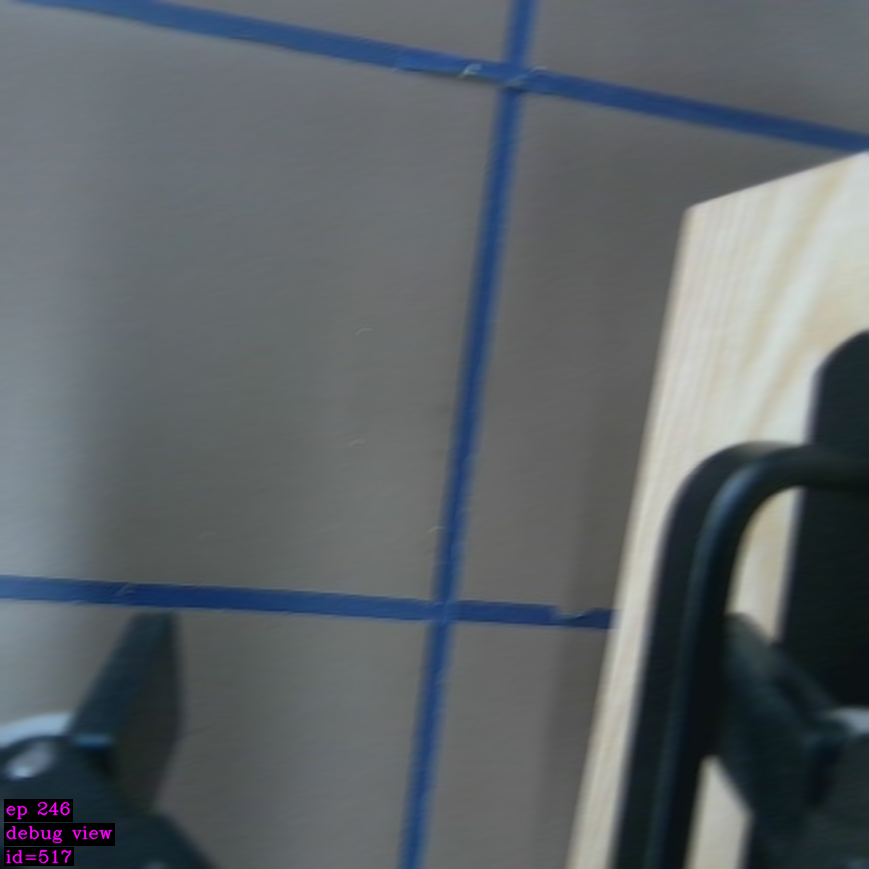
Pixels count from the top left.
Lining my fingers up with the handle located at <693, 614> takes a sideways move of 3.9 centimetres right.
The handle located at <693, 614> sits 13.0 centimetres from the camera.
